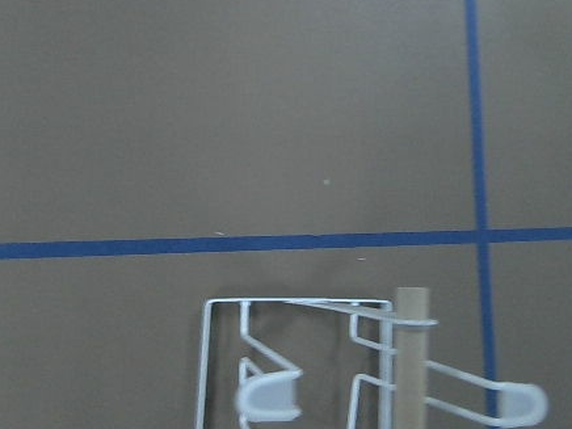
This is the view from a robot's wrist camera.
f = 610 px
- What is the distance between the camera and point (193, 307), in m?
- About 0.413 m from the camera.
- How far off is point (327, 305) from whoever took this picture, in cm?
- It's about 42.4 cm away.
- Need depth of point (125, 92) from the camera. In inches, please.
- Approximately 16.3 in.
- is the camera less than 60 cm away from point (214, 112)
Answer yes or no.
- yes
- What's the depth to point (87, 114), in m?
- About 0.405 m from the camera.
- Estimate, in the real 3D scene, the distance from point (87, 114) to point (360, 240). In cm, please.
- They're about 21.1 cm apart.
